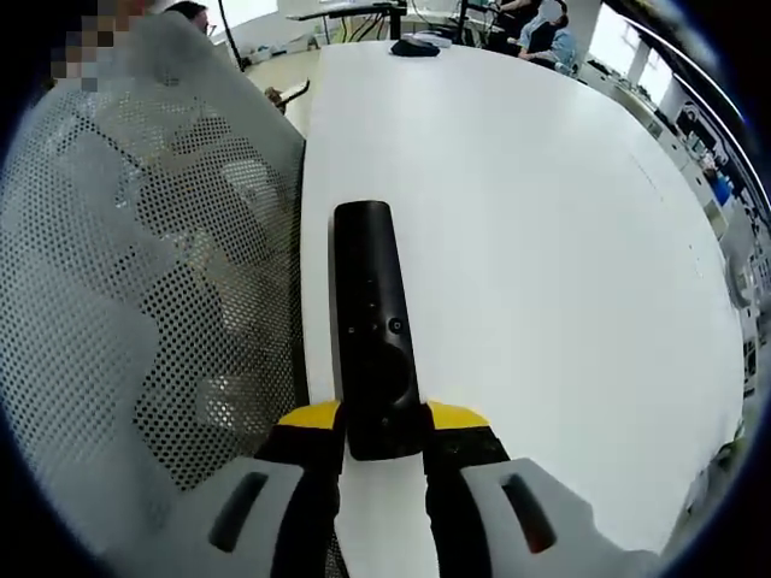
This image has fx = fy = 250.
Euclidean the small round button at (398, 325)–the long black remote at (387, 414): 2 in
